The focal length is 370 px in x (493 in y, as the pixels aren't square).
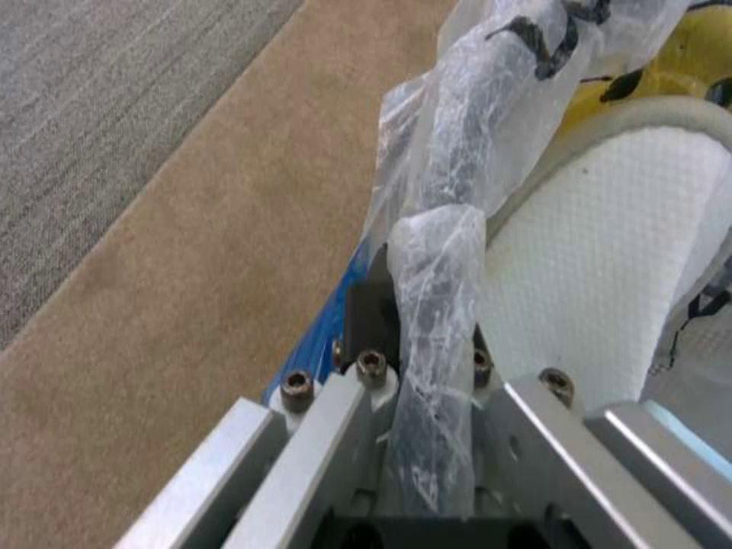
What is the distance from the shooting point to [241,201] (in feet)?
1.61

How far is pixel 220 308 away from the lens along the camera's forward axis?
16.86 inches

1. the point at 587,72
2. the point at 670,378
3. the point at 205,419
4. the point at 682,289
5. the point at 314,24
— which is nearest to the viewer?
the point at 587,72

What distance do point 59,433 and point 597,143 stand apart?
0.47m

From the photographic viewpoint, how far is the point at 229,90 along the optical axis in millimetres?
573

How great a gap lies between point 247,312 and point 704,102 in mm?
402

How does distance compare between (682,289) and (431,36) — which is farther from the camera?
(431,36)

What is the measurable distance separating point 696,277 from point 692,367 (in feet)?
0.20

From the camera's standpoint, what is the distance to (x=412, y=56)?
0.67 metres

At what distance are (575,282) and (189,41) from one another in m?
0.66

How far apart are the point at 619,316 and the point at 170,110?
1.923ft

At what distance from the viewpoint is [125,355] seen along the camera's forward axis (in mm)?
394

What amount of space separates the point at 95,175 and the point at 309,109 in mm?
298

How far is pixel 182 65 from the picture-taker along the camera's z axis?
1.916ft

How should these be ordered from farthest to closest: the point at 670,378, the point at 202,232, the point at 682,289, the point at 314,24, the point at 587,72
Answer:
the point at 314,24
the point at 202,232
the point at 670,378
the point at 682,289
the point at 587,72

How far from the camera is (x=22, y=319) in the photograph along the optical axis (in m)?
0.40

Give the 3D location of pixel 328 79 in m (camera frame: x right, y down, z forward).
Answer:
(-0.060, -0.237, 0.613)

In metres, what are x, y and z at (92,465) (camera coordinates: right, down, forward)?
(-0.258, 0.138, 0.349)

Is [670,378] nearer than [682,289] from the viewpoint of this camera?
No

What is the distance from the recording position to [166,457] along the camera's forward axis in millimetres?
361

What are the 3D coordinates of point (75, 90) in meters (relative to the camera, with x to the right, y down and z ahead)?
(-0.419, -0.196, 0.537)

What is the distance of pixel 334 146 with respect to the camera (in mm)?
554

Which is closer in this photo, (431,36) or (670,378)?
(670,378)
